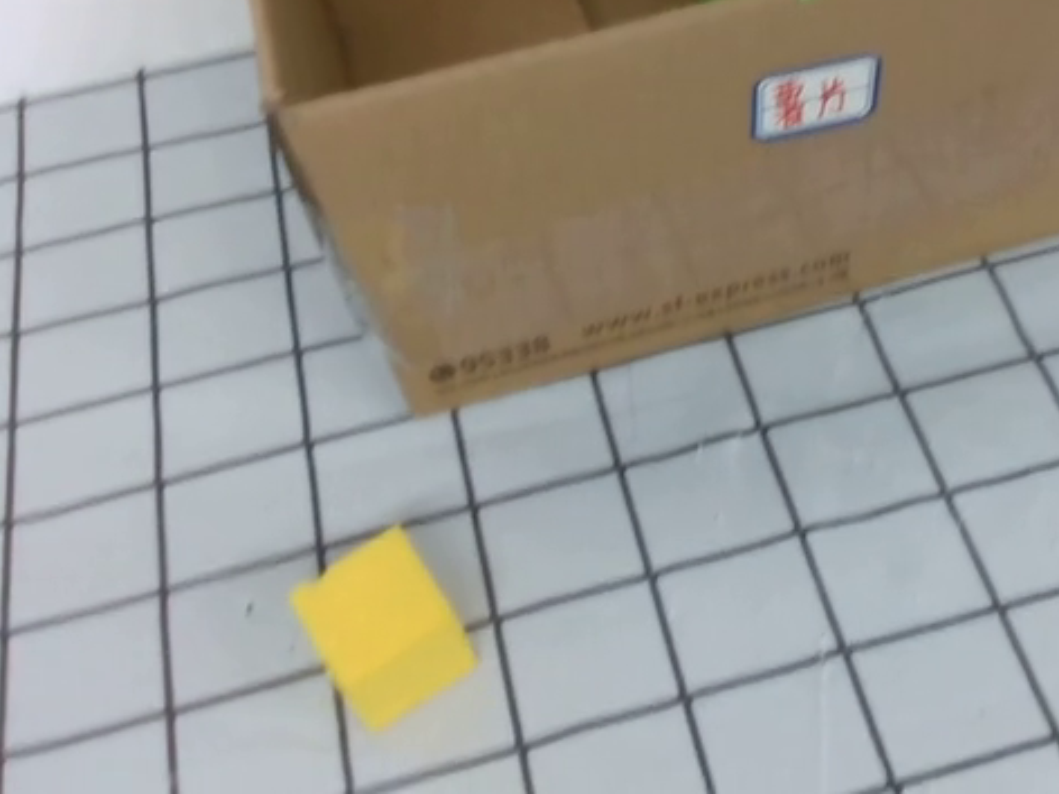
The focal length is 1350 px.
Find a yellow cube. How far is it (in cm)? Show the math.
Location: (384, 631)
Endpoints: (339, 558), (425, 698)
Apparent span = sqrt((425 - 339)**2 + (698 - 558)**2) = 164 px
Physical span ~ 4.8 cm
Depth = focal length * physical span / apparent span = 1350 * 4.8 / 164 = 39.5 cm
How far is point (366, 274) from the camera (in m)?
0.387
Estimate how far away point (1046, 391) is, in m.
0.459
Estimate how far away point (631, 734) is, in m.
0.394
